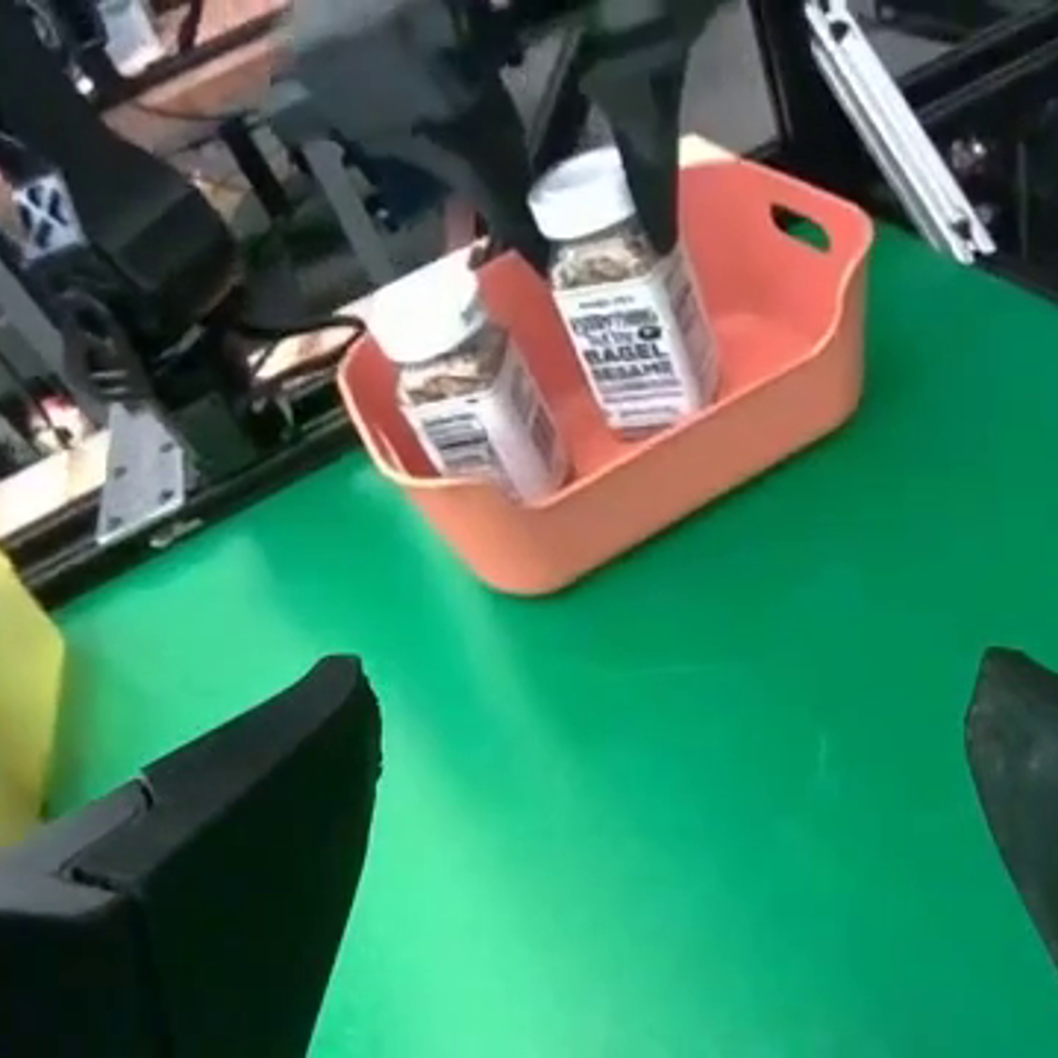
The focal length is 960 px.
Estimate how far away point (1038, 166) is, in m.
0.557
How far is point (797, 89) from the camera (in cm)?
49.2
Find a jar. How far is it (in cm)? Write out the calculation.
Pixel: (624, 295)
Opposite edges: (561, 316), (688, 263)
Size in the image = sqrt((688 - 561)^2 + (316 - 263)^2) = 138 px
Actual size ≈ 5.1 cm
Distance from the camera = focal length * actual size / size in the image = 960 * 5.1 / 138 = 35.5 cm
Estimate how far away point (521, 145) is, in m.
0.341
